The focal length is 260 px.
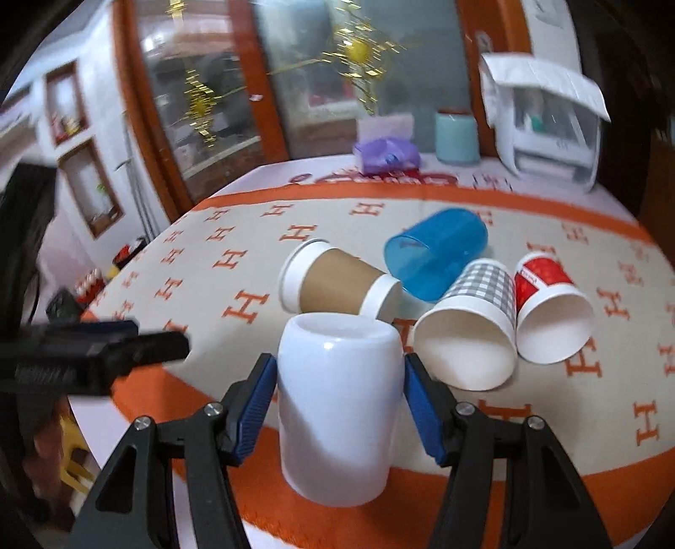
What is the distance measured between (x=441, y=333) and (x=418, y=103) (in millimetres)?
691

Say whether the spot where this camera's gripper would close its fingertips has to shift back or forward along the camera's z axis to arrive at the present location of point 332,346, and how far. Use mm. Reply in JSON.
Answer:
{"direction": "back", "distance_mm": 35}

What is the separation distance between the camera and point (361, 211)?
1.262 ft

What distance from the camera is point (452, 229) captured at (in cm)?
21.5

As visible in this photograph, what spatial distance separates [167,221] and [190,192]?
24.7 cm

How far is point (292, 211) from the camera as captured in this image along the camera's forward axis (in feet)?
1.408

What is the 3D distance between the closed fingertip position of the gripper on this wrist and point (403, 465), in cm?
8.4

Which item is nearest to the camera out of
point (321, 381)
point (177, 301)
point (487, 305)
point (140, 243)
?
point (321, 381)

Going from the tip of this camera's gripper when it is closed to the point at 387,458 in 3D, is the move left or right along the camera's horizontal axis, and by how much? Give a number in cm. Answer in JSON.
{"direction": "right", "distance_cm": 2.3}

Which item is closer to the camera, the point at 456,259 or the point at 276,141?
the point at 456,259

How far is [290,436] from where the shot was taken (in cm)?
10.0

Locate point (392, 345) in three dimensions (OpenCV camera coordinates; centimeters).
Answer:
(2.2, 2.2, 10.2)

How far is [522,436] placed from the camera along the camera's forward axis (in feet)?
0.197

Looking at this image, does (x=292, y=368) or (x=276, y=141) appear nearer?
(x=292, y=368)

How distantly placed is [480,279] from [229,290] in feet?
0.884

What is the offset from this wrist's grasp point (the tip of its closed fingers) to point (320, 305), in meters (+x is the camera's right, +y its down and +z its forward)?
(-0.014, -0.025, 0.064)

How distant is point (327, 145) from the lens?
73.0cm

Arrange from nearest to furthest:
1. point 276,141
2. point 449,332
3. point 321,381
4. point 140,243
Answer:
point 321,381 < point 449,332 < point 276,141 < point 140,243

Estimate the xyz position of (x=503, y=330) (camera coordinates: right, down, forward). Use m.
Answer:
(0.090, 0.021, 0.118)

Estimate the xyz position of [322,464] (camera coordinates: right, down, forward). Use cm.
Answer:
(-0.7, 7.4, 9.2)

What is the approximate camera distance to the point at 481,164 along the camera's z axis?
501 millimetres

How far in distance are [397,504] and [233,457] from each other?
115 mm

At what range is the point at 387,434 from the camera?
0.101 meters

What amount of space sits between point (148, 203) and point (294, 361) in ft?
5.156

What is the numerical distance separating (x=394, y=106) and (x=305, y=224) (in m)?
0.507

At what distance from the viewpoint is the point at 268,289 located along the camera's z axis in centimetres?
28.3
